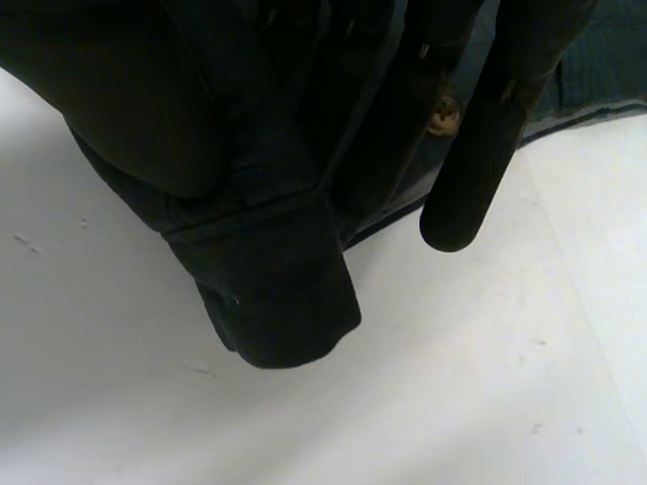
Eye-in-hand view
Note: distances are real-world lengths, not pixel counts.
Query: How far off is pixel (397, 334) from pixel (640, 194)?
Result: About 16.7 centimeters.
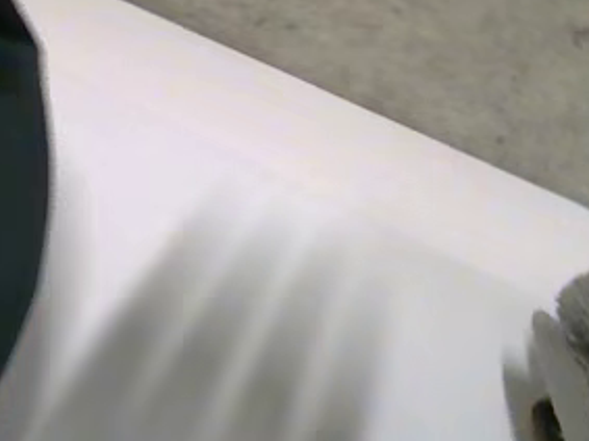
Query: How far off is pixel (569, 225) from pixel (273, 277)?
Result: About 27.0 centimeters.
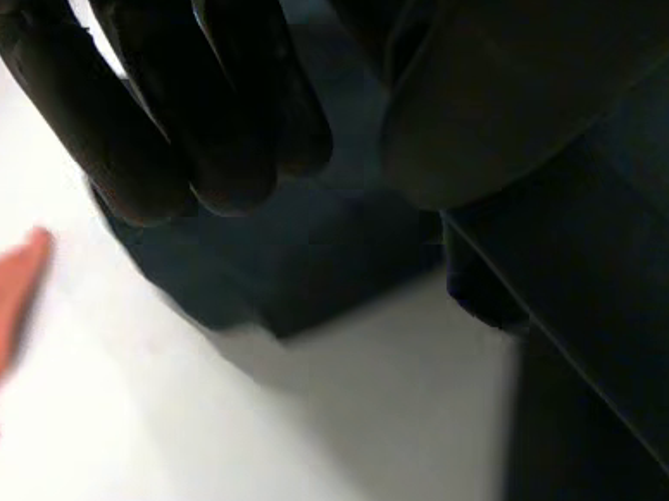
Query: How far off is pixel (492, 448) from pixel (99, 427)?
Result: About 16.3 centimeters.
